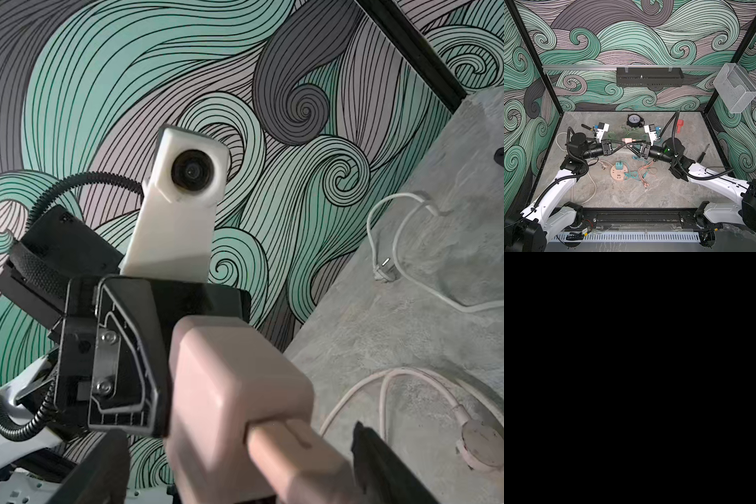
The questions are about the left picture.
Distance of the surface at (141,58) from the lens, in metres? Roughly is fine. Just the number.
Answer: 0.58
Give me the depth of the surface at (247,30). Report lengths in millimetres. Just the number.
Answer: 611
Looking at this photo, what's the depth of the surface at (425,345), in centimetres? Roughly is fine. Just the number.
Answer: 44
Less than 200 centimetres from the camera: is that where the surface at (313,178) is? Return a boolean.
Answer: true
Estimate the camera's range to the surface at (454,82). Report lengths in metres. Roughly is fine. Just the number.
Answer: 0.69
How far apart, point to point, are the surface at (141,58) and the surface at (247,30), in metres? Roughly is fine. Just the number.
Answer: 0.20
